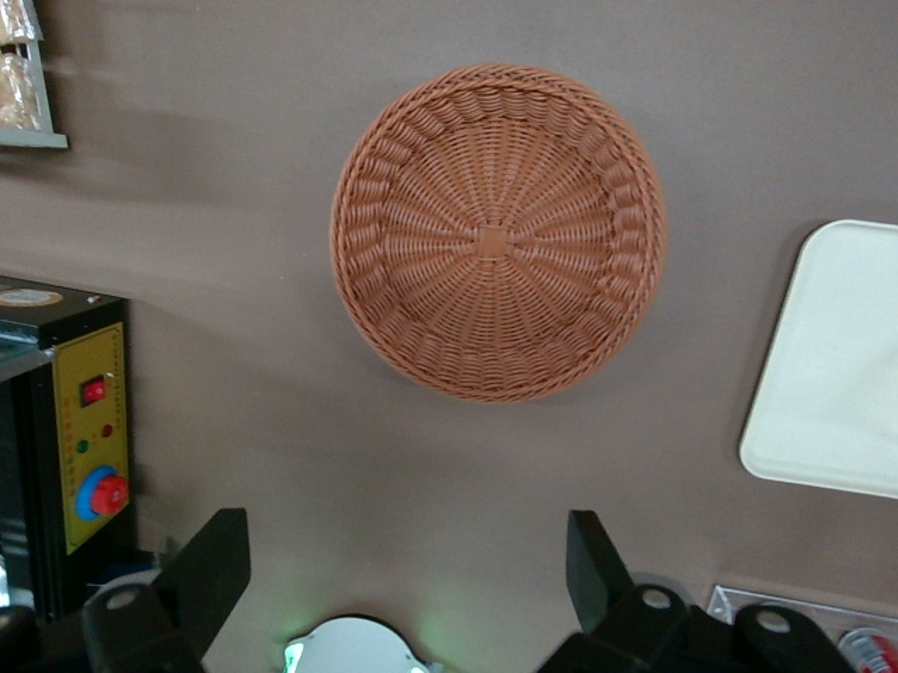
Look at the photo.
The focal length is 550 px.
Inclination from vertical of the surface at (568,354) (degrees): 34°
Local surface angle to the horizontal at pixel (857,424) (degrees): 0°
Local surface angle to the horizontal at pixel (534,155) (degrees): 1°
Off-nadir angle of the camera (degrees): 17°
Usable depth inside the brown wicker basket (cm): 4.8 centimeters
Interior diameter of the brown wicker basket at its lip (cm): 27.4 centimeters
